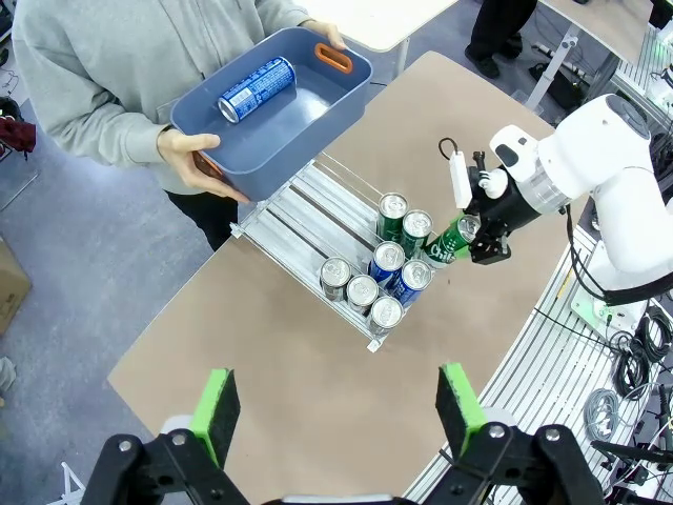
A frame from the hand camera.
Determine the distance from the spot at pixel column 125, row 340 to the dispenser at column 315, row 205.
(A) 2.5 metres
(B) 9.2 metres
(C) 1.3 metres
(D) 4.8 metres
Answer: C
Let me check the distance from the spot at pixel column 552, row 422 to the spot at pixel column 75, row 181.
(A) 0.8 metres
(B) 1.2 metres
(C) 2.5 metres
(D) 1.7 metres
Answer: C
how far away is the dispenser at column 315, row 205 from the camera in this shot
(A) 0.5 metres
(B) 0.8 metres
Answer: B
How much is the distance from the spot at pixel column 548, row 103 to the spot at pixel column 361, row 336?
(A) 1.2 metres
(B) 2.2 metres
Answer: B
Between the spot at pixel column 570, row 110 and the spot at pixel column 360, row 144, how far is it?
(A) 2.0 metres
(B) 3.1 metres
(C) 7.4 metres
(D) 4.8 metres
Answer: A
does the spot at pixel column 75, row 181 exceed 0.81 metres in distance from the camera
(A) Yes
(B) No
Answer: A
What depth does the camera see the spot at pixel column 361, row 336 at?
(A) 1.4 metres
(B) 0.7 metres
Answer: B
Given the spot at pixel column 125, row 340 and the spot at pixel column 360, row 144, return the one farther from the camera.
(A) the spot at pixel column 360, row 144
(B) the spot at pixel column 125, row 340
Answer: B
